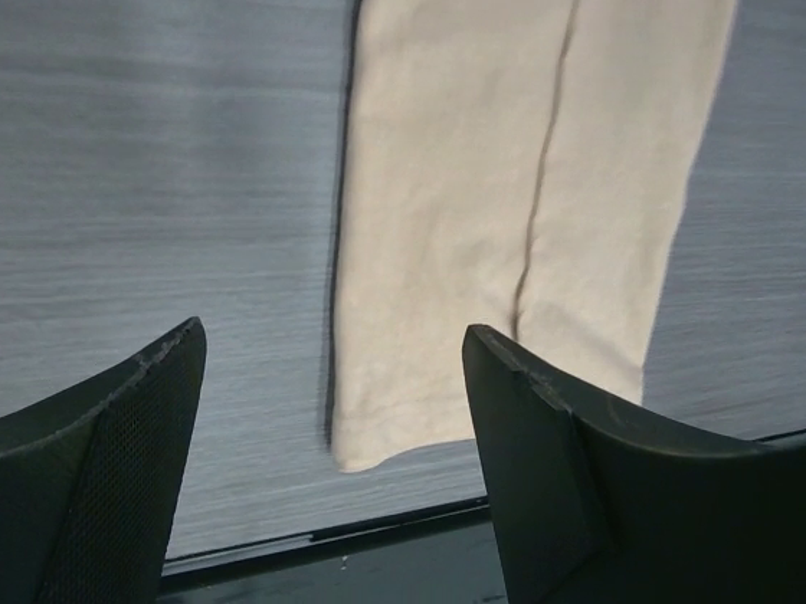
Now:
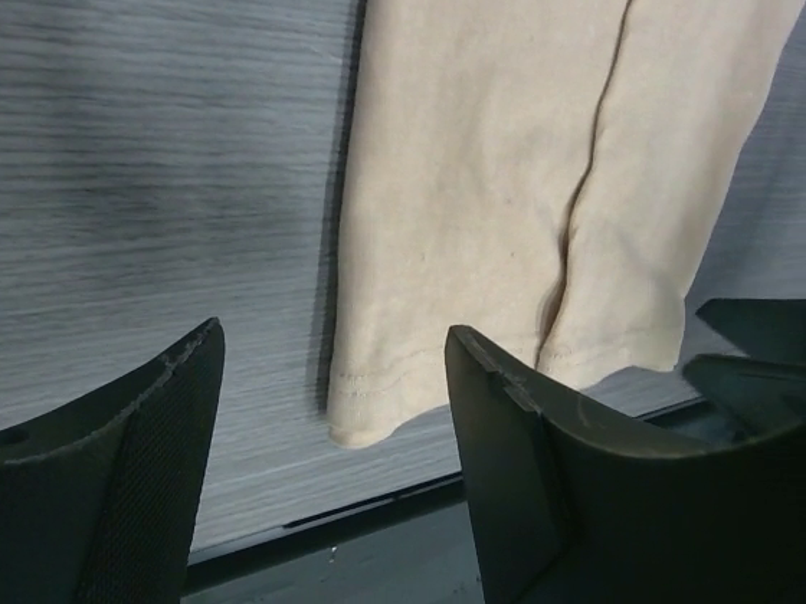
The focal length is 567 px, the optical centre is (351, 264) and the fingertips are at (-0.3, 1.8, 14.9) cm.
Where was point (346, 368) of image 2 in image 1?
[341, 412]
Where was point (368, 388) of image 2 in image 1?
[357, 427]
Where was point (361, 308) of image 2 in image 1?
[351, 370]
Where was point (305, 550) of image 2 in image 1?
[322, 556]
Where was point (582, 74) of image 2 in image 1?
[511, 202]
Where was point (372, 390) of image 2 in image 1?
[360, 429]
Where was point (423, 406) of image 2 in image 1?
[407, 445]
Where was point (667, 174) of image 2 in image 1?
[600, 269]
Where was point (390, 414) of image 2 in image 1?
[377, 448]
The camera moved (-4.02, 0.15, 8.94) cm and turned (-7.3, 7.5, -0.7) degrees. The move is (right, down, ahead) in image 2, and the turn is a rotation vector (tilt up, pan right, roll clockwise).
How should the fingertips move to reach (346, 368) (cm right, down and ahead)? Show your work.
Same point in image 1: (341, 412)
Lens distortion: small
With the camera's turn undone = (341, 412) rotated by (7.3, -7.5, 0.7) degrees = (266, 337)
Parallax in x = 266 - 346 = -80 px
Pixels from centre = 266 - 351 = -85 px
Depth = (focal length * move right - pixels from centre * move ahead) / parallax = (567 * (-4.02) - (-85) * 8.94) / (-80) = (-2279.34 - (-759.9)) / (-80) = -1519.44 / (-80) = 19.0 cm
Right of the camera = (x - centre x) * depth / focal length = (346 - 351) * 19.0 / 567 = -0.2 cm
Down from the camera = (y - centre y) * depth / focal length = (368 - 264) * 19.0 / 567 = 3.5 cm
From the fingertips = (right, down, depth) - fingertips = (-0.2, 3.5, 19.0) - (-0.3, 1.8, 14.9) = (0.1, 1.7, 4.1) cm
Is that point where the fingertips would close? no
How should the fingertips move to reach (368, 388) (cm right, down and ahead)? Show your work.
Same point in image 1: (357, 427)
Lens distortion: small
With the camera's turn undone = (357, 427) rotated by (7.3, -7.5, 0.7) degrees = (282, 352)
Parallax in x = 282 - 368 = -86 px
Pixels from centre = 282 - 351 = -69 px
Depth = (focal length * move right - pixels from centre * move ahead) / parallax = (567 * (-4.02) - (-69) * 8.94) / (-86) = (-2279.34 - (-616.86)) / (-86) = -1662.48 / (-86) = 19.3 cm
Right of the camera = (x - centre x) * depth / focal length = (368 - 351) * 19.3 / 567 = 0.6 cm
Down from the camera = (y - centre y) * depth / focal length = (388 - 264) * 19.3 / 567 = 4.2 cm
From the fingertips = (right, down, depth) - fingertips = (0.6, 4.2, 19.3) - (-0.3, 1.8, 14.9) = (0.9, 2.4, 4.4) cm
Is that point where the fingertips would close? no
